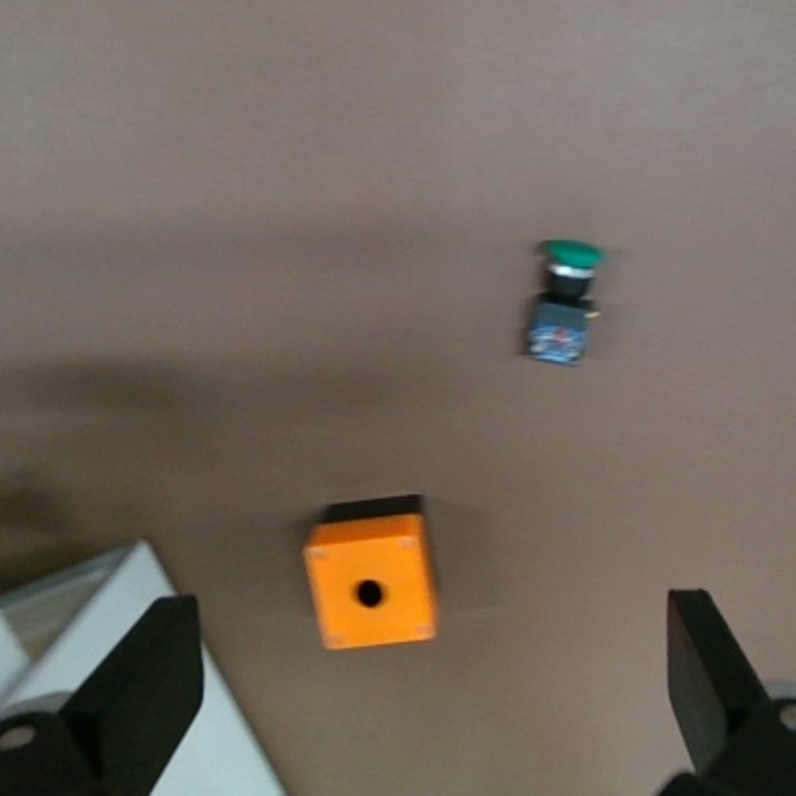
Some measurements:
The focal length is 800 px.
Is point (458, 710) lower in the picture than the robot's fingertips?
Yes.

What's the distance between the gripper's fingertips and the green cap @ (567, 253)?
0.365 meters.

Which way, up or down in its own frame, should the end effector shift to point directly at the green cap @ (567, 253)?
Up.

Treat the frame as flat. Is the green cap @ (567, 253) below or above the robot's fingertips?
Above.

